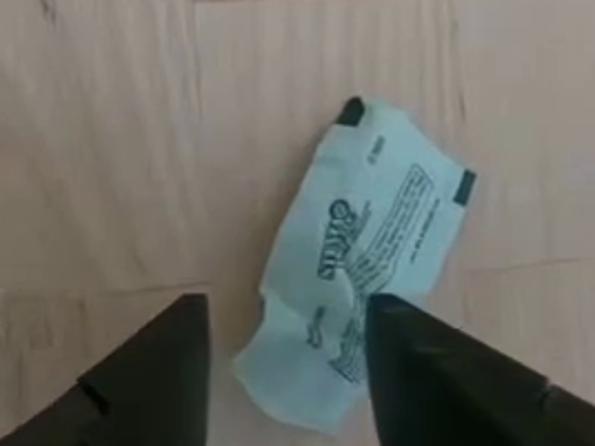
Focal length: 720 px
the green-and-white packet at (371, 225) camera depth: 13 centimetres
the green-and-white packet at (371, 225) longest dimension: 6 centimetres
